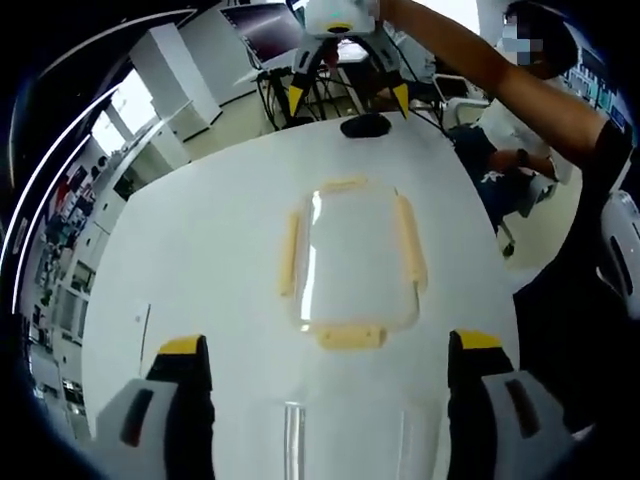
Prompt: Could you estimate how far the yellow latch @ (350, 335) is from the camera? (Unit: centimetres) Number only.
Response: 19.4

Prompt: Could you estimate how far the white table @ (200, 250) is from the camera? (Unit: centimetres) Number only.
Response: 31.9

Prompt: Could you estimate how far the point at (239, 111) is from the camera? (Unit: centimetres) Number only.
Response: 301.0

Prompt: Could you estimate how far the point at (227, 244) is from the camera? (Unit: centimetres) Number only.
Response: 30.8

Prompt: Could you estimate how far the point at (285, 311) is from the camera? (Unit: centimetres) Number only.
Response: 22.9

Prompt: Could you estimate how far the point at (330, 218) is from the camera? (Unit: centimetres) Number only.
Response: 28.1

